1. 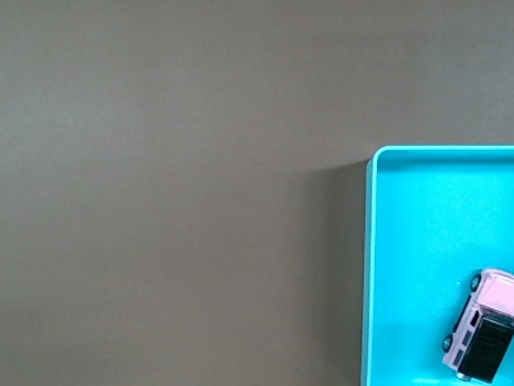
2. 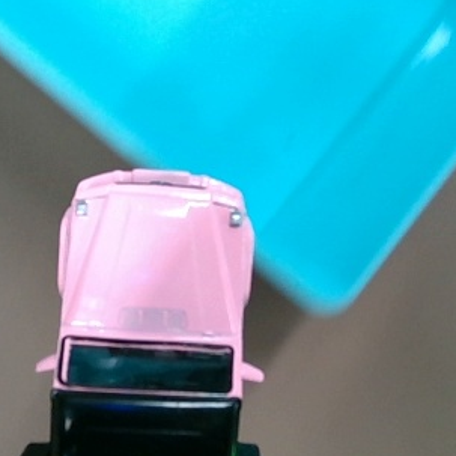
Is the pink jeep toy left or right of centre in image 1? right
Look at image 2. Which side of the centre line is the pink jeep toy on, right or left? left
